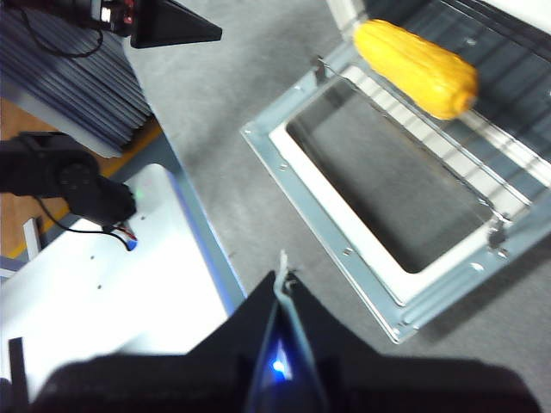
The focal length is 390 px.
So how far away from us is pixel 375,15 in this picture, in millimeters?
410 mm
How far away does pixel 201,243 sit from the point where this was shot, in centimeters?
48.0 cm
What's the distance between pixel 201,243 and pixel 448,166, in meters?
0.294 m
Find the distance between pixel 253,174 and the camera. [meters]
0.481 m
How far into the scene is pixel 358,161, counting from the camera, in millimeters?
424 mm
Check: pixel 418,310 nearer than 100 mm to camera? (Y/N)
N
